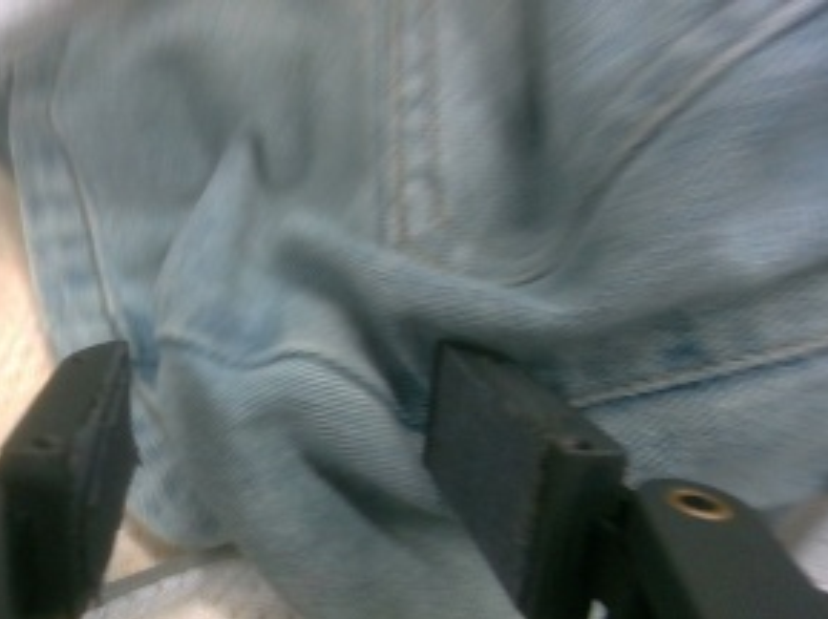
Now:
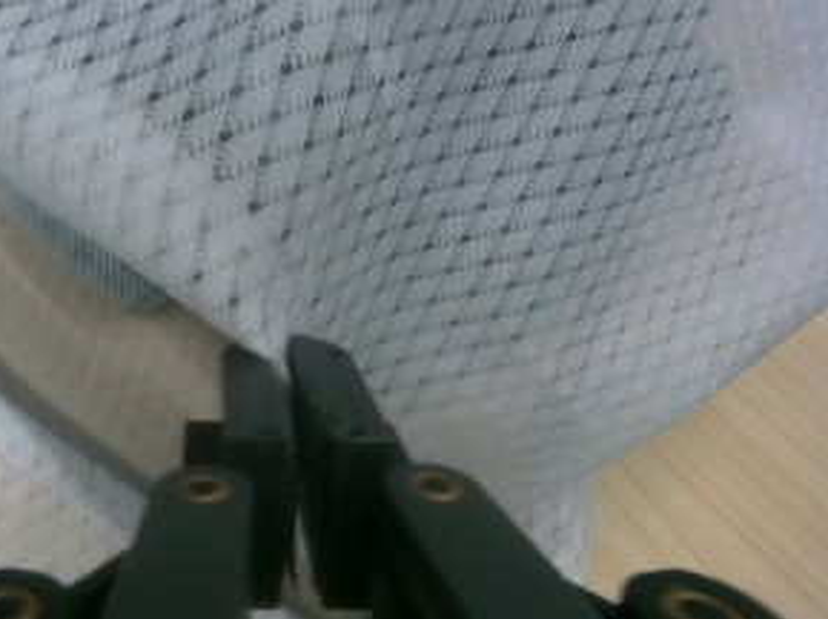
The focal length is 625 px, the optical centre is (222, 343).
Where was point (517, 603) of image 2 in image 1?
on the gripper
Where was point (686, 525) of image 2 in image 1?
out of view
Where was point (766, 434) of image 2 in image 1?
out of view
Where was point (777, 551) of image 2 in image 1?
out of view
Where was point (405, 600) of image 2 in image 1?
on the gripper
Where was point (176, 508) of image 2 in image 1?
on the gripper
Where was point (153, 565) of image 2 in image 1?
on the gripper
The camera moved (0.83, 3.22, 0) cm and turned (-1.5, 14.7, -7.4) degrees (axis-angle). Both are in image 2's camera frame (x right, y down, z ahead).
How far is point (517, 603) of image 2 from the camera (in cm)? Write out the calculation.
Same point in image 1: it moves with the camera, so can't triangulate
Estimated depth ≈ 5.2 cm
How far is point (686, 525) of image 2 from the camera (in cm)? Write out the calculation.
Same point in image 1: out of view, so can't triangulate
Estimated depth ≈ 18.2 cm
